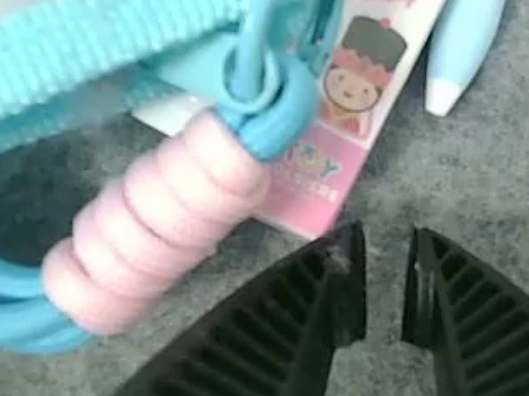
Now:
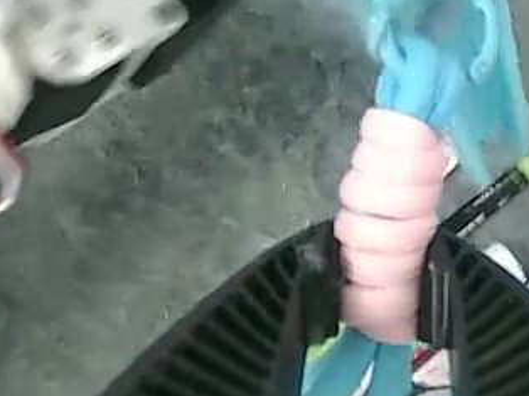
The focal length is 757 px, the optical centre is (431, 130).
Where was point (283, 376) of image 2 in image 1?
on the gripper
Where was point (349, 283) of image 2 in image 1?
moved
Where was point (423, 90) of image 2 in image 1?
moved
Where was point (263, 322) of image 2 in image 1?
on the gripper
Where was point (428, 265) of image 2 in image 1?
on the gripper
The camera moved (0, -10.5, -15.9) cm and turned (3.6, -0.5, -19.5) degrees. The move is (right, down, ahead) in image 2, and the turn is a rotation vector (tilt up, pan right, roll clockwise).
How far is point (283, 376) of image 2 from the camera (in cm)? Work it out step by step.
In image 1: it moves with the camera, so can't triangulate
Depth ≈ 9.7 cm
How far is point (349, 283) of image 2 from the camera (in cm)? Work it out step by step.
In image 1: it moved, so can't triangulate
Depth ≈ 11.9 cm
